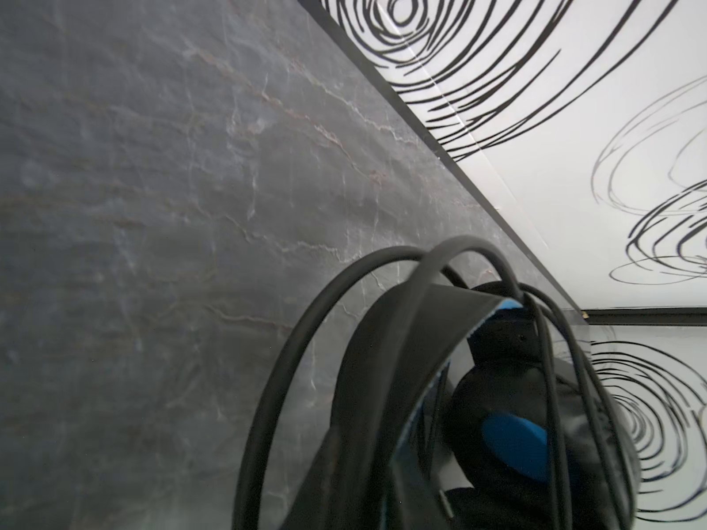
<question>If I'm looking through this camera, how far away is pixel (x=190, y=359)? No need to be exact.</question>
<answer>around 10 centimetres</answer>
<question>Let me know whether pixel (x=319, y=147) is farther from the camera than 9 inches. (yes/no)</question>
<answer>no</answer>
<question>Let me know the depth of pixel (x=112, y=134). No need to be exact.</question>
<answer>around 9 centimetres</answer>
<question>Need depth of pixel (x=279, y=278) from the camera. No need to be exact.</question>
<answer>around 13 centimetres</answer>
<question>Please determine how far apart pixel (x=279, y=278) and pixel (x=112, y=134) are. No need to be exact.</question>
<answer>around 7 centimetres</answer>
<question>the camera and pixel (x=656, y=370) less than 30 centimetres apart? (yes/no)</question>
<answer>no</answer>
